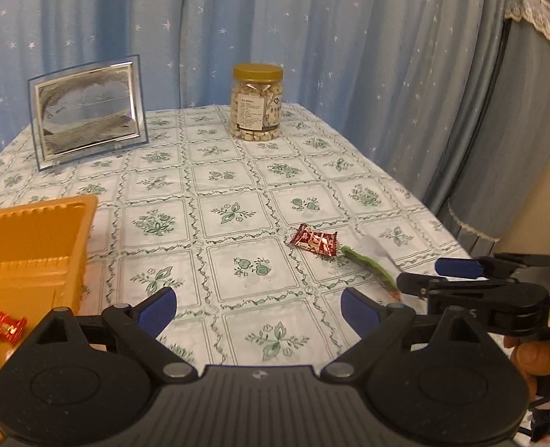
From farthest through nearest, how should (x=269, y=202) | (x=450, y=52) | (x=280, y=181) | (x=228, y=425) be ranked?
(x=450, y=52) → (x=280, y=181) → (x=269, y=202) → (x=228, y=425)

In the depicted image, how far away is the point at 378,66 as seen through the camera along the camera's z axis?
75.8cm

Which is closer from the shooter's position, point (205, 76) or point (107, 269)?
point (107, 269)

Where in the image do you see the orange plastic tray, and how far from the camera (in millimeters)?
(28, 248), 229 millimeters

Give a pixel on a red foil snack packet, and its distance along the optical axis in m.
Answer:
[314,241], 0.314 m

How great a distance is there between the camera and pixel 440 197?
47.79 inches

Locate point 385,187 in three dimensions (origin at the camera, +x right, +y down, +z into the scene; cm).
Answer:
(18.5, -5.9, 43.9)

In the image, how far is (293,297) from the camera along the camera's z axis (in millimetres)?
267

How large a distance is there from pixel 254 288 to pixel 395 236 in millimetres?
206

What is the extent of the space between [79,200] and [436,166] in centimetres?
134.6

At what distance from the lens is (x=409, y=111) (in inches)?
40.29

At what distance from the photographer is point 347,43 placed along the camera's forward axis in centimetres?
73.7

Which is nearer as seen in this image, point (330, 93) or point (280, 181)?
point (280, 181)

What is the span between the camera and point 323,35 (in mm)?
703

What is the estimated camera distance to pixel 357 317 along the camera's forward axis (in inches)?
4.62

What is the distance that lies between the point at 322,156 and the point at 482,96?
100.6 cm

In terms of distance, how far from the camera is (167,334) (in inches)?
8.57

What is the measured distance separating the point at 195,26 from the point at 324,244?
1.995 feet

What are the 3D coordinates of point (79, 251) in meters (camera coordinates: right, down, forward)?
(-0.165, 0.024, 0.192)
